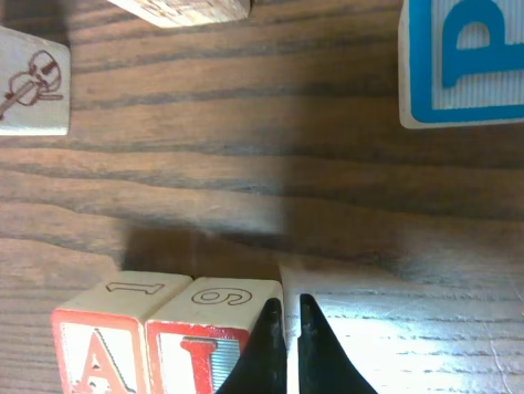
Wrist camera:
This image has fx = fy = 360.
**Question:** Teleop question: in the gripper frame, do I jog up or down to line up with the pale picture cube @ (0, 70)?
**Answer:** Up

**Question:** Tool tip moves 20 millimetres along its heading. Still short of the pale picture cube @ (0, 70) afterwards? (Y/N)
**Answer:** Y

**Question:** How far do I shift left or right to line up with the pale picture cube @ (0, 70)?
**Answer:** Left 7.7 centimetres

